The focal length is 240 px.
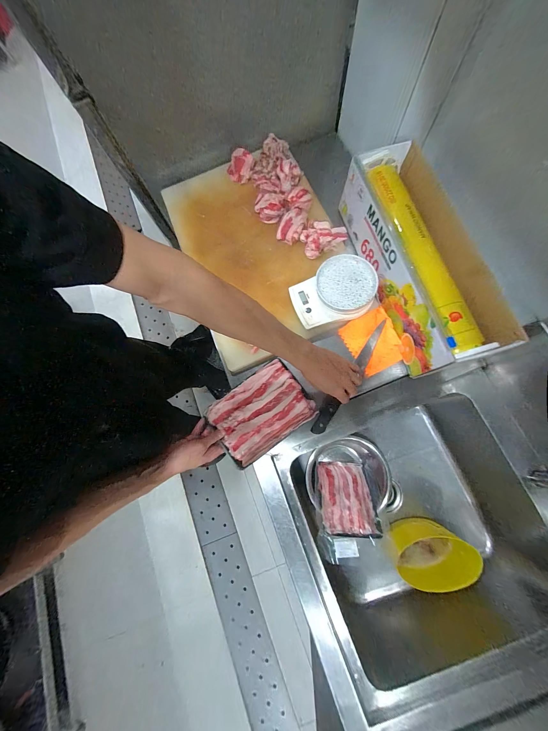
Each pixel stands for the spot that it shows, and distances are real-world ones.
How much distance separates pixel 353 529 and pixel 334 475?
15.7 centimetres

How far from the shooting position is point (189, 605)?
46.99 inches

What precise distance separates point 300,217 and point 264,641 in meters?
1.728

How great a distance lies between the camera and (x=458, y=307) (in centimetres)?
47.0

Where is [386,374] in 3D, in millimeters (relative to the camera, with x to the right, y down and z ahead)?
(269, 21, 580)

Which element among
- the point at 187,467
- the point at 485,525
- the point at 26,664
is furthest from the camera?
the point at 26,664

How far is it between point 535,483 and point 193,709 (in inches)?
66.55

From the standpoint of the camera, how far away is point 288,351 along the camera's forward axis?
1.385 feet

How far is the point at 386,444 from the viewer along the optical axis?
846 mm

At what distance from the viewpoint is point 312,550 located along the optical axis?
0.565 meters

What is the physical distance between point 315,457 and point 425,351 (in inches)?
19.95

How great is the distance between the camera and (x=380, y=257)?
21.43 inches

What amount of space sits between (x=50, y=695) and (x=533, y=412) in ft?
6.880

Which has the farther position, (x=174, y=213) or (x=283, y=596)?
(x=283, y=596)

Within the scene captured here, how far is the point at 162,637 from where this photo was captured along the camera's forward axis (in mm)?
1140

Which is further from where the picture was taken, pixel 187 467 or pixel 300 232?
pixel 300 232

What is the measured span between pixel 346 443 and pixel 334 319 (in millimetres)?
459

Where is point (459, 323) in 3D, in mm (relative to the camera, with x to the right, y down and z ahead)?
(358, -81, 468)

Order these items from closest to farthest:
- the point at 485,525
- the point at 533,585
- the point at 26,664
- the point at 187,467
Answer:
the point at 187,467 < the point at 533,585 < the point at 485,525 < the point at 26,664

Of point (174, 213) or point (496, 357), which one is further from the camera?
point (174, 213)

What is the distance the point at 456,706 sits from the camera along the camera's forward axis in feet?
1.538

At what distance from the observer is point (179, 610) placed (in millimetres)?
1196

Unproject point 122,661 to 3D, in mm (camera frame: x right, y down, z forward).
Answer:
(-705, 1374, 1125)
